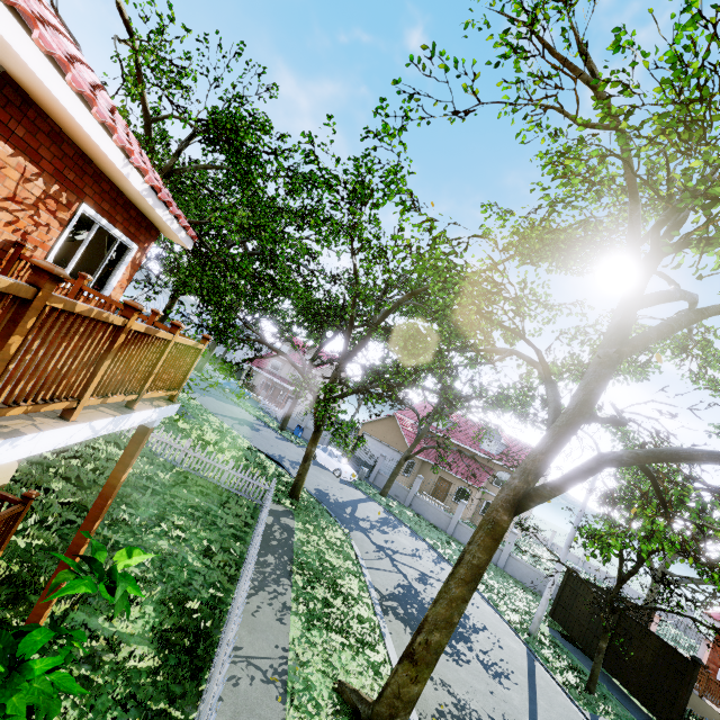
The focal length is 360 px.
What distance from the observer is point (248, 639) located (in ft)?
23.4

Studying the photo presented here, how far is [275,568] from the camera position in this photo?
1007cm

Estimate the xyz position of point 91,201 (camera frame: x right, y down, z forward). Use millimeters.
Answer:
(-4489, -2645, 6023)

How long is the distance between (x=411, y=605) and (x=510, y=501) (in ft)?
27.5

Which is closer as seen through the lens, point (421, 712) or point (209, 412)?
point (421, 712)

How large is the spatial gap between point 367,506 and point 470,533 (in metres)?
8.24

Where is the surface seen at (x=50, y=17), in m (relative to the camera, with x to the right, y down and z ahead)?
(-4.81, -5.31, 5.58)

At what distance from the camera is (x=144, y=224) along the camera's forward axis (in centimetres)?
766

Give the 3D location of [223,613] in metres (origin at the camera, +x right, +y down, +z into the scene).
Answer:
(-2.83, 5.26, 7.46)

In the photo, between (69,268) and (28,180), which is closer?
(28,180)

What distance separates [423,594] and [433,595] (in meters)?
0.64

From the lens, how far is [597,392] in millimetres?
6348

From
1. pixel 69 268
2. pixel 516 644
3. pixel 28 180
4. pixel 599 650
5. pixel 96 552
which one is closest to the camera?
pixel 96 552

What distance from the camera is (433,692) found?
28.0 ft

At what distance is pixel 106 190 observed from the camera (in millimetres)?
6203

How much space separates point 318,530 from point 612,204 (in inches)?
569

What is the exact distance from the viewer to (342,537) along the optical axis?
14992mm

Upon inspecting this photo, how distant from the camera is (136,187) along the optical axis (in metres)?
5.91

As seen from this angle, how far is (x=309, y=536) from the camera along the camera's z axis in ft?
44.0

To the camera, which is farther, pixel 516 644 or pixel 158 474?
pixel 516 644

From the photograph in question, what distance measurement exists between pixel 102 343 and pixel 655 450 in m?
7.37

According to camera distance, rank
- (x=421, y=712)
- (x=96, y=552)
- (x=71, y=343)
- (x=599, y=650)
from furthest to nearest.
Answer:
(x=599, y=650), (x=421, y=712), (x=96, y=552), (x=71, y=343)

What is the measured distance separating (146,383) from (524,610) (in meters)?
20.6
